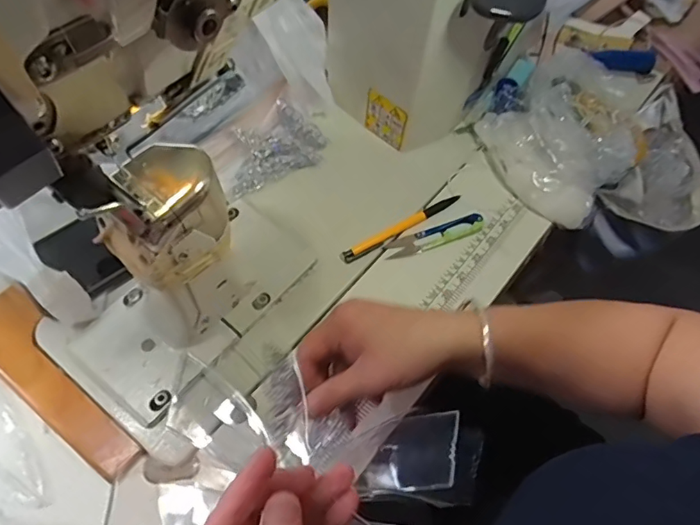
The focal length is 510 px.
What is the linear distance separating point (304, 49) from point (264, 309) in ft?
0.776

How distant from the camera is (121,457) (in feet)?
1.349

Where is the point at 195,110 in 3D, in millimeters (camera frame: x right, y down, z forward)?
(-174, -173, 594)

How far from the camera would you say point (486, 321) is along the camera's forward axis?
0.348 meters

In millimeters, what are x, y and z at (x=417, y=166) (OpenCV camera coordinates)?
(75, -106, 555)

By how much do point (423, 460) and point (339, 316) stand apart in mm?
145

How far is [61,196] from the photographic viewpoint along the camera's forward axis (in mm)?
263

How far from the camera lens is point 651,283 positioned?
1467 mm

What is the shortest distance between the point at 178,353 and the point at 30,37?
1.023 ft

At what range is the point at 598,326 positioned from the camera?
36.9 cm

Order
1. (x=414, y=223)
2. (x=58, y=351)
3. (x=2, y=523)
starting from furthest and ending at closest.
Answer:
(x=414, y=223)
(x=58, y=351)
(x=2, y=523)

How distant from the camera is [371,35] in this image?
453mm

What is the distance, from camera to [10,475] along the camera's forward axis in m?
0.410

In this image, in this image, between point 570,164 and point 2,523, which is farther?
point 570,164

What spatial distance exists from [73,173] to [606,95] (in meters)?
0.506

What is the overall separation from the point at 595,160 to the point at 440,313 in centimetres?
24.0

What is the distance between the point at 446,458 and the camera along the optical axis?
1.316 ft

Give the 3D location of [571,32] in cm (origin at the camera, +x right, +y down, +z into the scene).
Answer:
(29.4, -30.4, 65.4)

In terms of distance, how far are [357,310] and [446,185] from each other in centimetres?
24.1

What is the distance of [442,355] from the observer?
1.116 feet

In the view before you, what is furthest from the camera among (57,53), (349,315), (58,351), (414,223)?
(414,223)

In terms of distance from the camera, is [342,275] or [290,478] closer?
[290,478]

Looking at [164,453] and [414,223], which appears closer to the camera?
[164,453]
